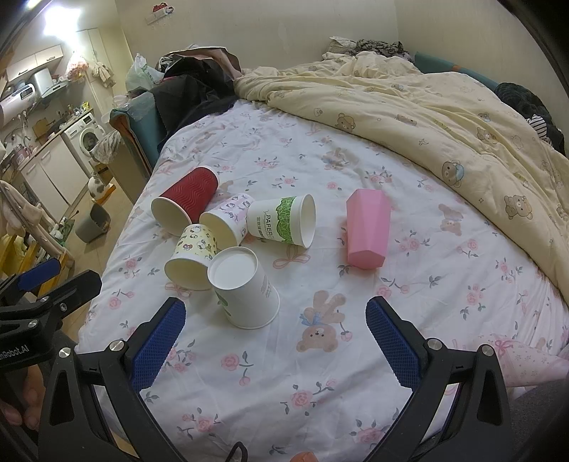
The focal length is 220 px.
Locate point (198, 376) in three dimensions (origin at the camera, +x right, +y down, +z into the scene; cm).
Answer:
(-8.8, 16.0, 20.1)

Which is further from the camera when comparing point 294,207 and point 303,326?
point 294,207

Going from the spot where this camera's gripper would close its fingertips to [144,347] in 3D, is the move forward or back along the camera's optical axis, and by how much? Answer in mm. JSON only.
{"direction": "back", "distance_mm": 63}

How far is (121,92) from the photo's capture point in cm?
195.8

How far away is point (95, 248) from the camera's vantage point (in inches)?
44.38

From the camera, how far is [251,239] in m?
0.327

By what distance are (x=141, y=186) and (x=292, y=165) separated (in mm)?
792

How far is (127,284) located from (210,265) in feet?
0.631

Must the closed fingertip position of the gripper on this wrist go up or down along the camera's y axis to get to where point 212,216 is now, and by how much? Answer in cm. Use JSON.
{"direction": "up", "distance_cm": 6.3}

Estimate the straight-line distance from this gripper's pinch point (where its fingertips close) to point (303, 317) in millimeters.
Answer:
126

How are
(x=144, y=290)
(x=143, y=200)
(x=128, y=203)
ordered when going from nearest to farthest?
(x=144, y=290) < (x=143, y=200) < (x=128, y=203)

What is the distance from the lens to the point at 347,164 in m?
0.411

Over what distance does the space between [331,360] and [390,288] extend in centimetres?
11.4

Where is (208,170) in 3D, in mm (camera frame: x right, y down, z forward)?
(-126, -125, 385)

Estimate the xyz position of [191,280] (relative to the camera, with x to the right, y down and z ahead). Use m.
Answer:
(-0.111, 0.058, 0.271)

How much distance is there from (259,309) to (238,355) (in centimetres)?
6.3

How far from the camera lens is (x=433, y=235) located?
10.46 inches

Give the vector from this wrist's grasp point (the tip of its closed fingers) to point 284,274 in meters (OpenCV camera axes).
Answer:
(0.010, 0.013, 0.153)

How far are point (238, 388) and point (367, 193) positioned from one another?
28.7 centimetres

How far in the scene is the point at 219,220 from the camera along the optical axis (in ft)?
0.909

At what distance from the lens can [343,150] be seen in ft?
1.434

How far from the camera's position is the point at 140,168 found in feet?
1.873

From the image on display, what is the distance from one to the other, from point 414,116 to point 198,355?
0.634 meters

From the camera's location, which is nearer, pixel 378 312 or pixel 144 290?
pixel 378 312

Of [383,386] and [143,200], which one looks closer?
[383,386]

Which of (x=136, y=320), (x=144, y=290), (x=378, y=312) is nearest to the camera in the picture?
(x=378, y=312)

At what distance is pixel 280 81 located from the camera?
0.655 metres
